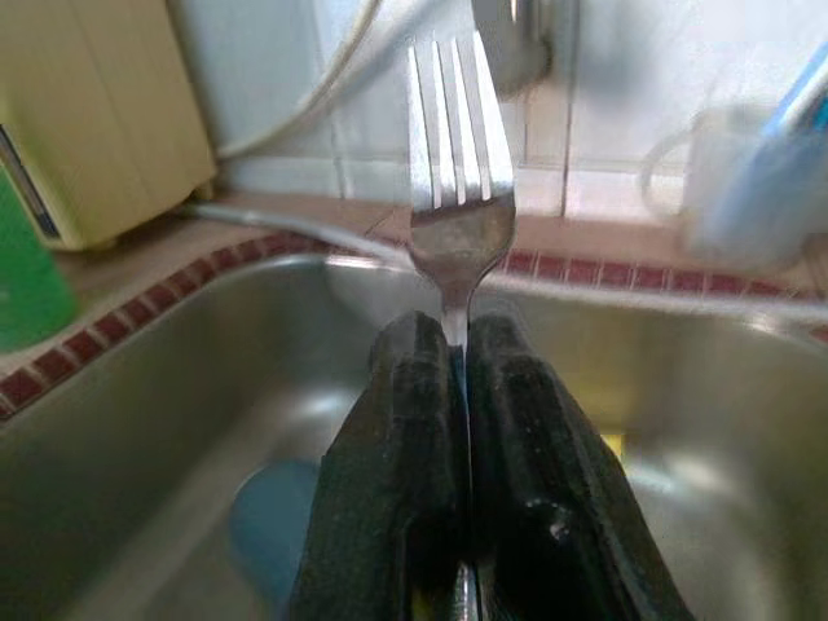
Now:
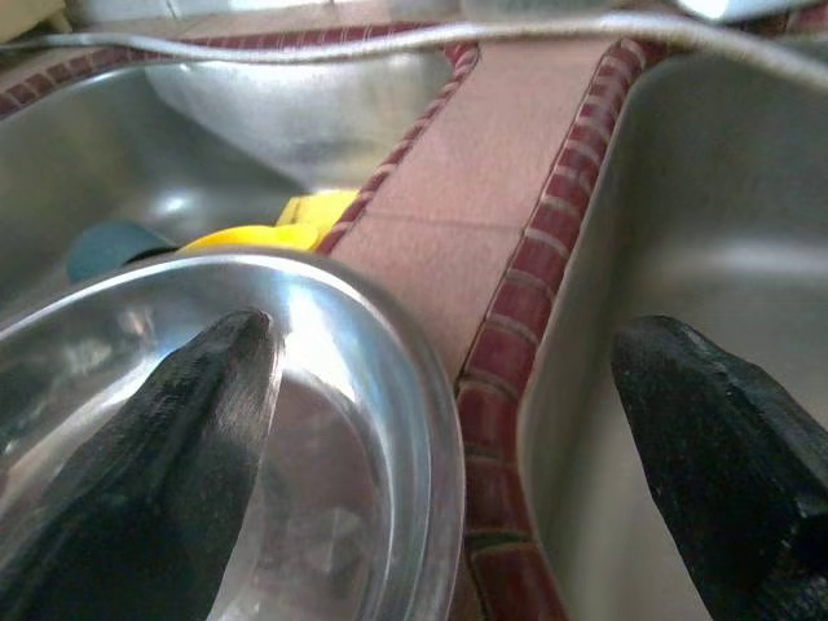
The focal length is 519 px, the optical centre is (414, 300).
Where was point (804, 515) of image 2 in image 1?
on the gripper
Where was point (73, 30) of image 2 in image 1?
[215, 196]
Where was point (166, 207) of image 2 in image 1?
[308, 409]
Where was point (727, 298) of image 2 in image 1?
out of view
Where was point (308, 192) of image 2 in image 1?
hidden
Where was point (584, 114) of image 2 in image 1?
out of view
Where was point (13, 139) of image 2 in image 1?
[168, 337]
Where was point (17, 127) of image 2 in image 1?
[175, 323]
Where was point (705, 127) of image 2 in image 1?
out of view
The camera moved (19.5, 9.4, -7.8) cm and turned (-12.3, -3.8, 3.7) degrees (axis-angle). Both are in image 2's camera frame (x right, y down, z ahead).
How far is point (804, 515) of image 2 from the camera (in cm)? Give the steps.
Same point in image 1: it moves with the camera, so can't triangulate
Depth ≈ 5.6 cm
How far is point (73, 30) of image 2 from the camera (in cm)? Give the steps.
Same point in image 1: (215, 196)
Lens distortion: small
Without the rotation = (215, 196) rotated by (12.3, 3.8, -3.7) degrees = (232, 90)
Shift in x = 232 - 73 = 159 px
Pixels from centre = 232 - 414 = -182 px
Depth = (focal length · move right - pixels from centre · move ahead) / shift = (519 · 19.5 - (-182) · (-7.8)) / 159 = (10120.5 - 1419.6) / 159 = 8700.9 / 159 = 54.7 cm
